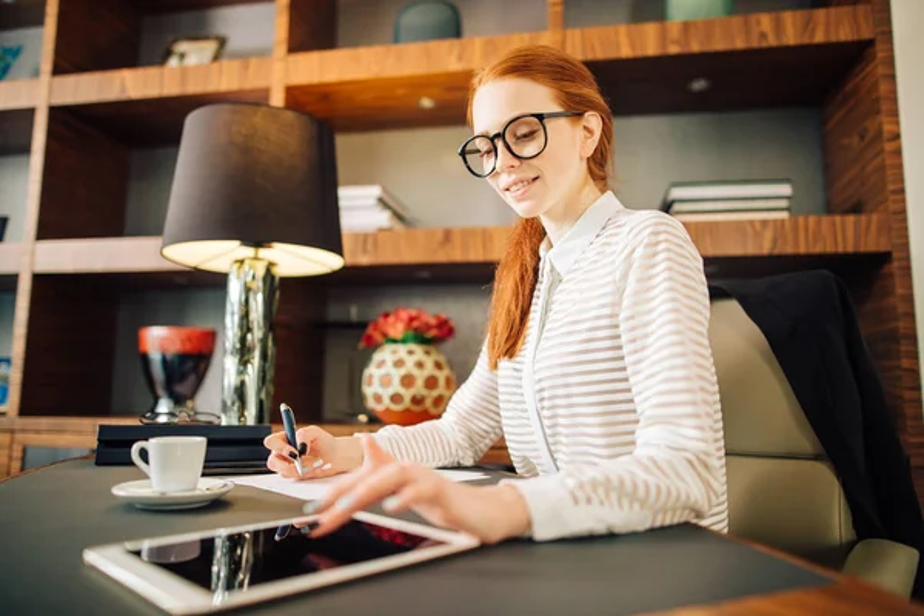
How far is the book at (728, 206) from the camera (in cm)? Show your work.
Edges: (668, 207), (789, 203)
Real span: about 32.9 cm
Span in pixels = sqrt((789 - 668)^2 + (207 - 203)^2) = 121 px
Focal length: about 630 px
Depth = focal length * real span / span in pixels = 630 * 32.9 / 121 = 171.3 cm
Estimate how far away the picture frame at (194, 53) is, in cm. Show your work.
Edges: (167, 53), (222, 49)
Real span: about 19.9 cm
Span in pixels = sqrt((222 - 167)^2 + (53 - 49)^2) = 55 px
Depth = focal length * real span / span in pixels = 630 * 19.9 / 55 = 227.9 cm
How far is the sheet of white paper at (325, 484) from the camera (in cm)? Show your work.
Edges: (235, 484), (489, 478)
Real span: about 32.7 cm
Span in pixels = sqrt((489 - 235)^2 + (484 - 478)^2) = 254 px
Depth = focal length * real span / span in pixels = 630 * 32.7 / 254 = 81.1 cm
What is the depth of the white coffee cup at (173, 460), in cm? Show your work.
Edges: (130, 455), (205, 455)
Real span: about 8.1 cm
Span in pixels = 205 - 130 = 75 px
Depth = focal length * real span / span in pixels = 630 * 8.1 / 75 = 68.0 cm
